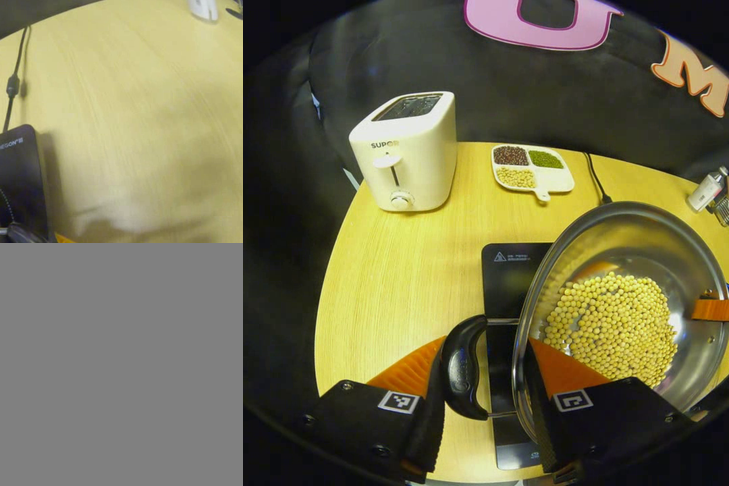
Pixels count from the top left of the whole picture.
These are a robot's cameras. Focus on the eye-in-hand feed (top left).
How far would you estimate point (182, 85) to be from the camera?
0.27 m

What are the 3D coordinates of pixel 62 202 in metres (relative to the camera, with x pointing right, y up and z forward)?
(-0.062, -0.104, 0.210)

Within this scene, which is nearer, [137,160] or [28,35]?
[137,160]

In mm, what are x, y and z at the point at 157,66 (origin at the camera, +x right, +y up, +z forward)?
(59, 88, 290)

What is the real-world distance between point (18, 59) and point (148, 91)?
0.817 ft

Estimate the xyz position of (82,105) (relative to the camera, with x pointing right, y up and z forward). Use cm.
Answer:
(-5.1, 2.4, 27.4)

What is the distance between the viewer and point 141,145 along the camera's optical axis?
0.773 feet

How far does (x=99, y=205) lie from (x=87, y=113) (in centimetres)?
13.1

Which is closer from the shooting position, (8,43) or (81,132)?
(81,132)

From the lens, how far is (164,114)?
0.25 meters

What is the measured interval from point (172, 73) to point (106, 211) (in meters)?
0.21

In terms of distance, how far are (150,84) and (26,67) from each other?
8.74 inches

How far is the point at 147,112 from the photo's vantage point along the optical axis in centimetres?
25.5

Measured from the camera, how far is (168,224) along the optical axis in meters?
0.19

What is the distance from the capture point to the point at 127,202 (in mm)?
204

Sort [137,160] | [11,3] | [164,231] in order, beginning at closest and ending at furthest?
[164,231] < [137,160] < [11,3]

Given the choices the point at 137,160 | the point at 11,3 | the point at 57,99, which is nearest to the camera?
the point at 137,160

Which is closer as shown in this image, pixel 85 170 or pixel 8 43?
pixel 85 170

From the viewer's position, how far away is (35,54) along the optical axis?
35.2 cm

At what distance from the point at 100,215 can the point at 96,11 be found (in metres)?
0.43

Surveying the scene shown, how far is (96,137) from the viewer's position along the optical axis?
0.25m

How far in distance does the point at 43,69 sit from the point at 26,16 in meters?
0.22

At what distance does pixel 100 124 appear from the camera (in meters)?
0.26
